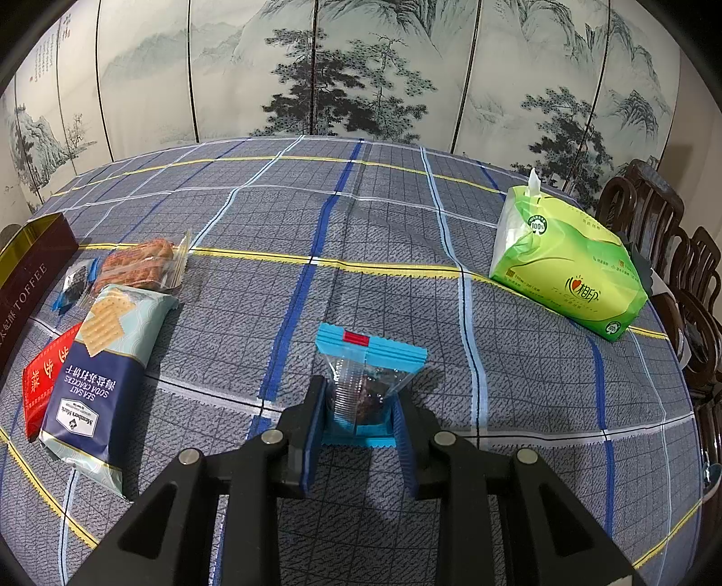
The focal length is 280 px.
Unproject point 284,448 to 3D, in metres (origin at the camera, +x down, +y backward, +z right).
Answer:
(0.039, -0.071, -0.020)

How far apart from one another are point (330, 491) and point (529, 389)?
118mm

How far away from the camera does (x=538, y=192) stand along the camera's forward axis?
164 mm

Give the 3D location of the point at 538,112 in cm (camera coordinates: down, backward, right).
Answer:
(-68.9, -61.1, 63.2)

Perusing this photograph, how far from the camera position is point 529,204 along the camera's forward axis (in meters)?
0.16

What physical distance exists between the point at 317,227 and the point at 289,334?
0.10 meters

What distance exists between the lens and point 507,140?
28.82 inches

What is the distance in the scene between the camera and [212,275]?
17.3 cm

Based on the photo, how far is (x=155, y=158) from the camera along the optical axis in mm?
376

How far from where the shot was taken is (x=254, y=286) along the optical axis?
0.17 metres

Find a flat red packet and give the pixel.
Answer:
[43,383]

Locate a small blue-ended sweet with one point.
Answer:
(75, 283)

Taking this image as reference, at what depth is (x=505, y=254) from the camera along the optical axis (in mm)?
170

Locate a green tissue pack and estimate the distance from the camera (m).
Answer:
[568, 266], 0.146 m

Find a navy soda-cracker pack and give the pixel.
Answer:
[97, 360]

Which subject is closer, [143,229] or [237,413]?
[237,413]

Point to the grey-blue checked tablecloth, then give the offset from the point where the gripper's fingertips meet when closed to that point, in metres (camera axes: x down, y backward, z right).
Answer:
(384, 235), offset (-0.097, -0.084, 0.021)

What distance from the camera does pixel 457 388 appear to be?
0.427ft

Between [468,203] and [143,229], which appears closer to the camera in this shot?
[143,229]

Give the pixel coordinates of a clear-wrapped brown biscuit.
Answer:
[139,266]

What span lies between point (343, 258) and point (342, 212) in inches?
2.47

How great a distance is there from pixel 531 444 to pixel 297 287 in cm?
16.3

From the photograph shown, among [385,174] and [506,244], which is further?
[385,174]
